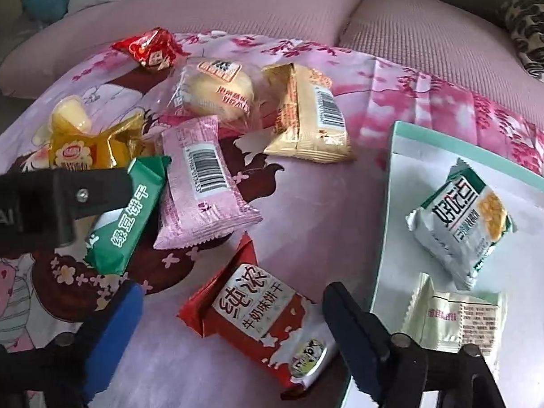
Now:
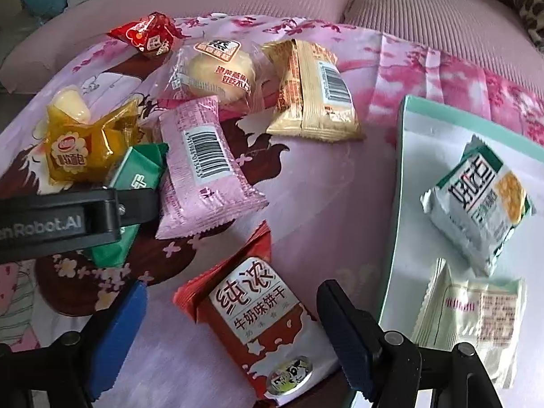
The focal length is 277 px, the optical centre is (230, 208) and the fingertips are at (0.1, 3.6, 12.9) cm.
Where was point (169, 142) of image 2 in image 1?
[171, 156]
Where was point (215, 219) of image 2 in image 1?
[211, 233]
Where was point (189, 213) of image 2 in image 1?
[186, 225]
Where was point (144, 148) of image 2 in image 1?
[147, 160]
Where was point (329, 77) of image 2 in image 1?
[324, 101]
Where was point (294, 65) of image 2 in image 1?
[291, 89]
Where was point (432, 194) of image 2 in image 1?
[417, 214]
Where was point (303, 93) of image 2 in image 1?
[299, 116]
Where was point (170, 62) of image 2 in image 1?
[173, 79]
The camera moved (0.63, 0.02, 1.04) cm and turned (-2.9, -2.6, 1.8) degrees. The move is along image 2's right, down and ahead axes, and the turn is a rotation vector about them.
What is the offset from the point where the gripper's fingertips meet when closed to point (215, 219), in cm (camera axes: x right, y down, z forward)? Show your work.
In image 1: (211, 233)
Lens distortion: small
Corrected for the turn = (211, 233) rotated by (2.9, 2.6, -1.8) degrees = (224, 219)
Disparity in x = 224 − 215 = 9 px, too small to triangulate
Estimated depth ≈ 15.2 cm
Right of the camera = (x − centre x) × depth / focal length = (215 − 230) × 15.2 / 277 = -0.8 cm
Down from the camera = (y − centre y) × depth / focal length = (219 − 208) × 15.2 / 277 = 0.6 cm
From the fingertips = (right, down, depth) − fingertips = (-0.8, 0.6, 15.2) − (0.1, 3.6, 12.9) = (-0.9, -3.0, 2.3) cm
Would the fingertips close on that exact spot? no
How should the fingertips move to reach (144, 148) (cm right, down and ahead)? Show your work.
In image 1: (147, 160)
Lens distortion: too large to triangulate
Estimated depth ≈ 15.3 cm
Right of the camera ≈ -5.0 cm
Down from the camera ≈ -3.5 cm
From the fingertips = (right, down, depth) − fingertips = (-5.0, -3.5, 15.3) − (0.1, 3.6, 12.9) = (-5.1, -7.1, 2.4) cm
Would the fingertips close on that exact spot? no
